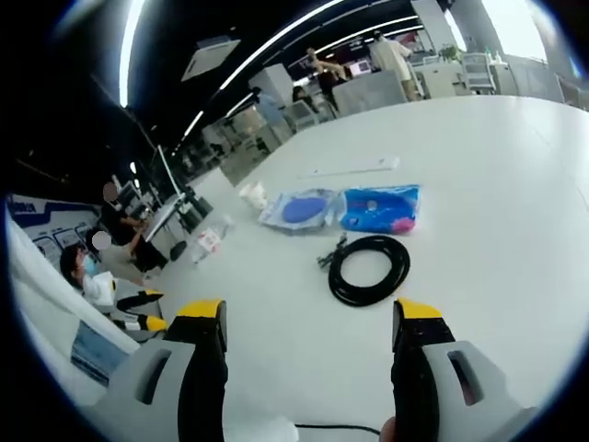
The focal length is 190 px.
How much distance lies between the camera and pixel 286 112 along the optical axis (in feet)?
10.078

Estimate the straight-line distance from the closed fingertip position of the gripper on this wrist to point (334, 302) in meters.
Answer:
0.120

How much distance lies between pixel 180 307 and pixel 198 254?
0.654 feet

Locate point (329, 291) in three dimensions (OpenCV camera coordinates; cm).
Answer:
(3.3, 10.2, 24.7)

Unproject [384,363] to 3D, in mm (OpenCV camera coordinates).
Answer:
(79, 149, 141)

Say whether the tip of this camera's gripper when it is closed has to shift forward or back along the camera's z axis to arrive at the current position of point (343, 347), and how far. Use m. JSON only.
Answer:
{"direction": "forward", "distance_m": 0.049}

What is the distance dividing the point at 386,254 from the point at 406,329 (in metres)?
0.184

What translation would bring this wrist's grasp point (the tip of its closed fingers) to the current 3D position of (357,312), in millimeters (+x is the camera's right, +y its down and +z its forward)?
(50, 60, 76)

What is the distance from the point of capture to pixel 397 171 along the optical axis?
37.2 centimetres

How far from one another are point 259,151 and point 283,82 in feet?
6.716

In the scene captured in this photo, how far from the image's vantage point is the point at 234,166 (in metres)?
4.865

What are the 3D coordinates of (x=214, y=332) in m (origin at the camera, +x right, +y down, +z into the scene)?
(-0.042, 0.055, 0.071)

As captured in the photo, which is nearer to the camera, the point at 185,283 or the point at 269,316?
the point at 269,316

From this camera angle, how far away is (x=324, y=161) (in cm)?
59.6

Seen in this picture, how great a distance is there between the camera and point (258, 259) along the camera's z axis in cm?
37.9

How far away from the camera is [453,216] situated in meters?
0.224

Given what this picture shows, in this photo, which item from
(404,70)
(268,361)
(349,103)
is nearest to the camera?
(268,361)

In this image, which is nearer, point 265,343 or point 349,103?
point 265,343

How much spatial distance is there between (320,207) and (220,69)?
4.801 metres

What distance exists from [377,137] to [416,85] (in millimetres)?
2562

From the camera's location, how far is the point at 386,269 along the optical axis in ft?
0.750

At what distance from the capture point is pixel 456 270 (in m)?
0.171

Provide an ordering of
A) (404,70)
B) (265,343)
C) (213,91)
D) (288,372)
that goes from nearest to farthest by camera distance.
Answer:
(288,372) → (265,343) → (404,70) → (213,91)

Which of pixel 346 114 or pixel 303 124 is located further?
pixel 303 124

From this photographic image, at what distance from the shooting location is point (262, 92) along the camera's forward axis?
10.644 ft

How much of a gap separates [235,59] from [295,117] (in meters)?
2.358

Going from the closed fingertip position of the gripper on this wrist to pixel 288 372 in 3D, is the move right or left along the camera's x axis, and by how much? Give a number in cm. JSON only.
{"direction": "left", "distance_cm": 3.2}
